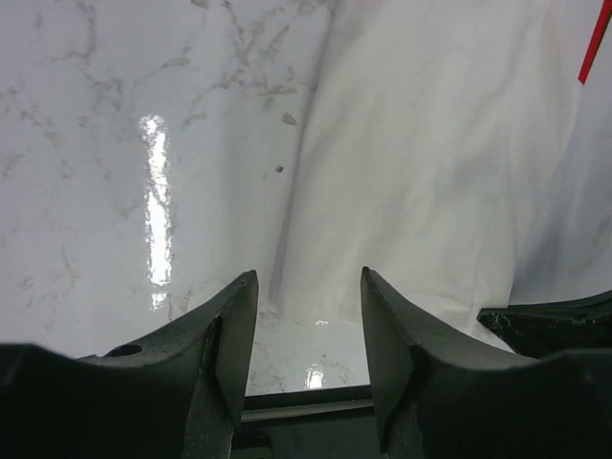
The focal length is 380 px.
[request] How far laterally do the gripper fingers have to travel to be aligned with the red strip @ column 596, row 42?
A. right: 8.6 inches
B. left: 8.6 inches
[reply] A
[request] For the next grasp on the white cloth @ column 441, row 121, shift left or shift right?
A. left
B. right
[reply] B
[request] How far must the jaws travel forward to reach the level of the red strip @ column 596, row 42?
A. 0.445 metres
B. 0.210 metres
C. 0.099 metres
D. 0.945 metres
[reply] B
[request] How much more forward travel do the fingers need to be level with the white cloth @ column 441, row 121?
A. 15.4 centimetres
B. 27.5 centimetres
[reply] A
